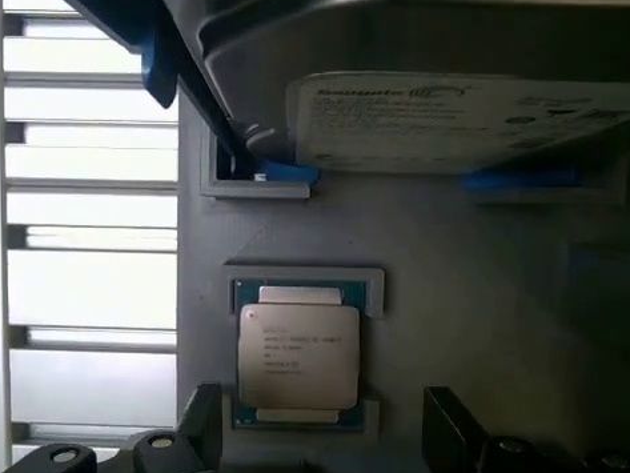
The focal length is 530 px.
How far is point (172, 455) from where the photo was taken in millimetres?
95

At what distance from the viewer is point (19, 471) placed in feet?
0.278

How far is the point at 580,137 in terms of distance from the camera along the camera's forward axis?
116 mm

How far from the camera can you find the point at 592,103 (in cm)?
8.6

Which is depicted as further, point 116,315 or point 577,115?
point 116,315

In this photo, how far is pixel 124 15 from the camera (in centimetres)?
5.5

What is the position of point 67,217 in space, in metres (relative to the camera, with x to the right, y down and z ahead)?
(-0.097, -0.007, 0.198)

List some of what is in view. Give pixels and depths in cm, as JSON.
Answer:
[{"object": "hard drive", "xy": [466, 117], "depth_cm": 9.8}, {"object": "cpu", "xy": [296, 352], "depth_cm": 18.4}]

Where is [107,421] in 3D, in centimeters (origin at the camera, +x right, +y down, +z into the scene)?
(-8.4, 7.5, 20.3)

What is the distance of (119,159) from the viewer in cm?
19.8

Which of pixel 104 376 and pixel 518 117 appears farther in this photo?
pixel 104 376

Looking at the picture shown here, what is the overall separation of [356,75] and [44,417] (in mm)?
198

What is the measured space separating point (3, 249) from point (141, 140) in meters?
0.070

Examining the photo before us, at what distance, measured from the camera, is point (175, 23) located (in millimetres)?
63

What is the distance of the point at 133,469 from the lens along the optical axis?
0.095 meters

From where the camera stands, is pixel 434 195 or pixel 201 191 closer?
pixel 201 191

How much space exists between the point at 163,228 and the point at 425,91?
14.2 cm

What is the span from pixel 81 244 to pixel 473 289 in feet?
0.496
